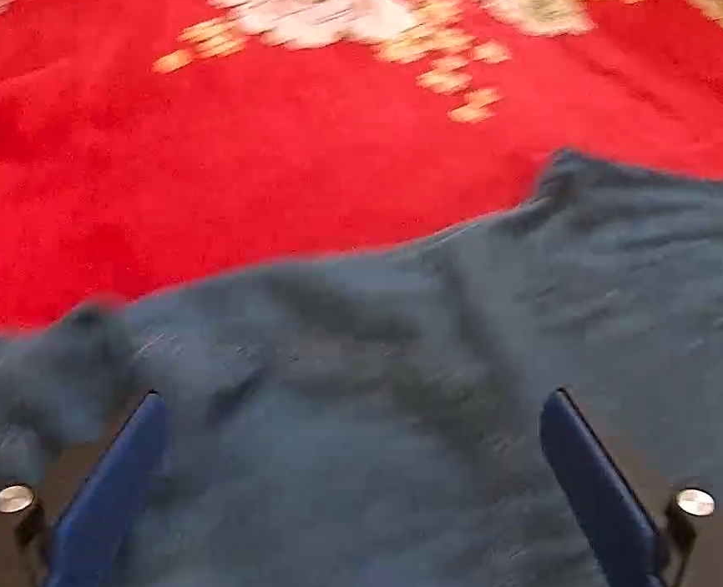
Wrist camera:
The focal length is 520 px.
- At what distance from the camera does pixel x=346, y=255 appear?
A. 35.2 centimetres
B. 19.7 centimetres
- B. 19.7 centimetres
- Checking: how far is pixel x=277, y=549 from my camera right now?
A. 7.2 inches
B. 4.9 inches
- B. 4.9 inches
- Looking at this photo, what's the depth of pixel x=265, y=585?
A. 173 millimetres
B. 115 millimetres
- B. 115 millimetres
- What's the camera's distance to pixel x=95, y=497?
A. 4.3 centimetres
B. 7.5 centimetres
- B. 7.5 centimetres
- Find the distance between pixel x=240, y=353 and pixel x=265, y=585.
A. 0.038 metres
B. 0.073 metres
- B. 0.073 metres
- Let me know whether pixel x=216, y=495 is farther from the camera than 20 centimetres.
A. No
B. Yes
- A. No
